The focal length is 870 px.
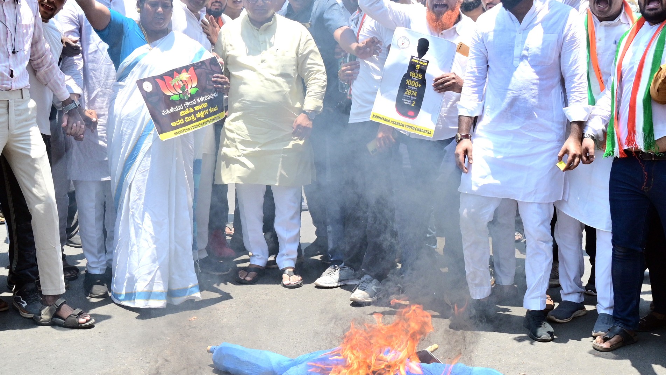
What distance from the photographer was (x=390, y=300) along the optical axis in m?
5.85

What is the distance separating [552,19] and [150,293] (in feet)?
10.2

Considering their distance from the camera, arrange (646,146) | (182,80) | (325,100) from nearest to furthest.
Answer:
(646,146)
(182,80)
(325,100)

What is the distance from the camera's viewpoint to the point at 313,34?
7.22 m

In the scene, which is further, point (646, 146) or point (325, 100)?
point (325, 100)

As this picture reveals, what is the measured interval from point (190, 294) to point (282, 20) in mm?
2160

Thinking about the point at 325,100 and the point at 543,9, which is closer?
the point at 543,9

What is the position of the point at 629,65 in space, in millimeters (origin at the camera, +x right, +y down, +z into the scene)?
(1721, -707, 5049)

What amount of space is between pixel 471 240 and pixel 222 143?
6.87 ft

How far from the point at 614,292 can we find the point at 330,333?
1.70 m

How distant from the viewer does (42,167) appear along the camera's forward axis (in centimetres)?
546

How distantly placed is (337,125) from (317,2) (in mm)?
1068

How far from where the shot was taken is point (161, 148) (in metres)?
5.87

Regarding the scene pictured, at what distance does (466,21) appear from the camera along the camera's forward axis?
6.28 metres

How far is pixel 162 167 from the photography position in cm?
588

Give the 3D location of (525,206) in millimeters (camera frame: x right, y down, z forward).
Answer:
(1201, 118, 5447)

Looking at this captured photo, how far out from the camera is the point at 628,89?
16.4 feet

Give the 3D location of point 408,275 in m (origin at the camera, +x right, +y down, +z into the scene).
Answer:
(0.54, 0.62, 6.19)

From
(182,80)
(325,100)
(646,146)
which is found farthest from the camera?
(325,100)

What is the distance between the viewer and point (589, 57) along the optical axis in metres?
5.37

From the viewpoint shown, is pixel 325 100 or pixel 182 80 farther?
pixel 325 100

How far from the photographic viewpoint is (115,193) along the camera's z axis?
19.5 feet

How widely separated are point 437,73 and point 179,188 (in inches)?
78.4
